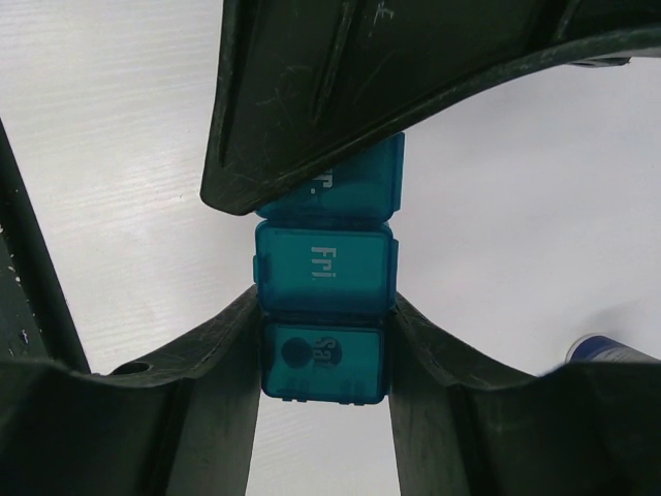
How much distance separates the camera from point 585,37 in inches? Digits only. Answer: 2.8
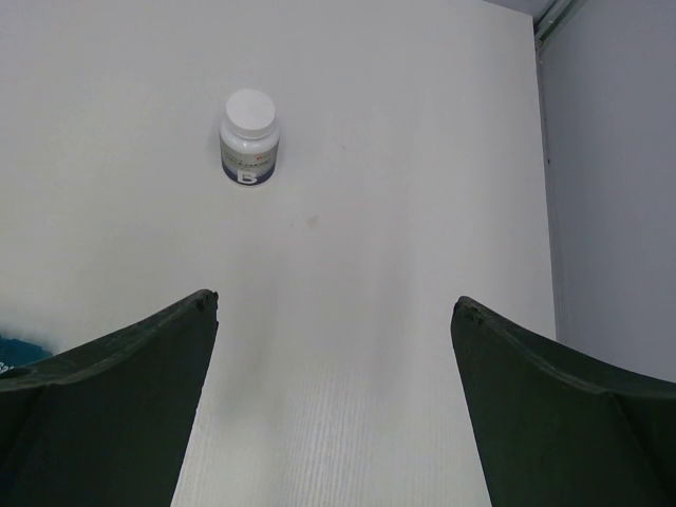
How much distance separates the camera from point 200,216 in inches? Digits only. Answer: 14.7
